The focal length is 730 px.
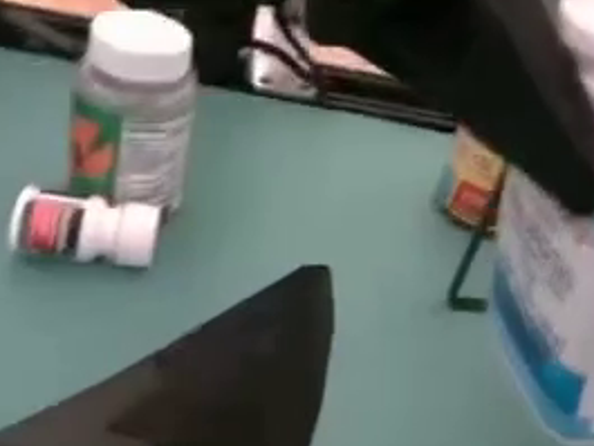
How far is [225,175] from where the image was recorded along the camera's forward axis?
0.497 metres

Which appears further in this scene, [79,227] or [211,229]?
[211,229]

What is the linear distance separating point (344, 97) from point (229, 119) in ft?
0.334

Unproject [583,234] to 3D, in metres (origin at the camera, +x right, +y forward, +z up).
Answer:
(0.049, 0.117, -0.002)

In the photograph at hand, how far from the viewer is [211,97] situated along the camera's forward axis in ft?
1.870

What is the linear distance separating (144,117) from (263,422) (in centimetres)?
32.9

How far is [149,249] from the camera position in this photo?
0.408m

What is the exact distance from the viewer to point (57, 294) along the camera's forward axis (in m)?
0.396

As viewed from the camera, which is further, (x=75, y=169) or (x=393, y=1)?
(x=75, y=169)

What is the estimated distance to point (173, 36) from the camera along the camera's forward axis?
40.0 centimetres

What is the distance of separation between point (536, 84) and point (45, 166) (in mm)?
402

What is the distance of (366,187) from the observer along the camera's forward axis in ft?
1.708

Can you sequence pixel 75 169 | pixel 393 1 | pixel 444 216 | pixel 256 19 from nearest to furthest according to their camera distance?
pixel 393 1, pixel 75 169, pixel 444 216, pixel 256 19

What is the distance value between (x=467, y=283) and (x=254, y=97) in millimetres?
235

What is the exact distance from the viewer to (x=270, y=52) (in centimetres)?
57.3

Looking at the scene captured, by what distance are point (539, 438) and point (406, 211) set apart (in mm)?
188

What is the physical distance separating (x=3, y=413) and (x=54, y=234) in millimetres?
92

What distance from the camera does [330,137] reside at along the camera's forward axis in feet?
1.838

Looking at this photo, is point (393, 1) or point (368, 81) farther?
point (368, 81)

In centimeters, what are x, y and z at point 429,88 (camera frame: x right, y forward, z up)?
(2.7, 14.5, 2.8)

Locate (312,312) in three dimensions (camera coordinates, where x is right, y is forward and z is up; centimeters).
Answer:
(0.3, 9.6, -1.1)

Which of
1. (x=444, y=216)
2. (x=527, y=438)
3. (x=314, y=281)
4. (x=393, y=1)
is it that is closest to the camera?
(x=314, y=281)

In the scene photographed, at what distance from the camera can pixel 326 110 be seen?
0.589 metres
